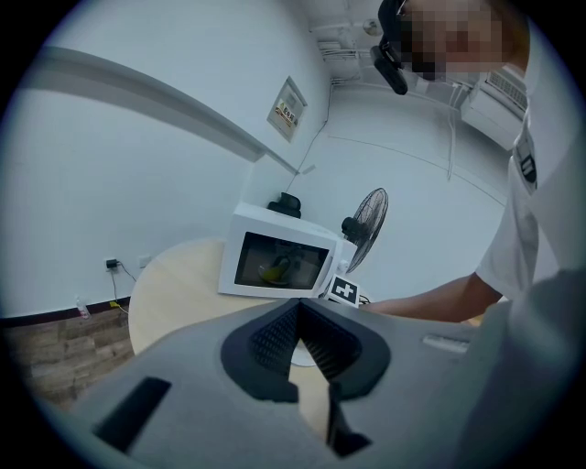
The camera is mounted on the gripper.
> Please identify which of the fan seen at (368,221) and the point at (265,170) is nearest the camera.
fan seen at (368,221)
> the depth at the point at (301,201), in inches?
70.9
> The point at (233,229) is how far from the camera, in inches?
12.6
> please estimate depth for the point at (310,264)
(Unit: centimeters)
44.4
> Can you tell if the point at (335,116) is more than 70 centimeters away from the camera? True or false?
true
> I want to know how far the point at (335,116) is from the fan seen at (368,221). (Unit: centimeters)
161.0
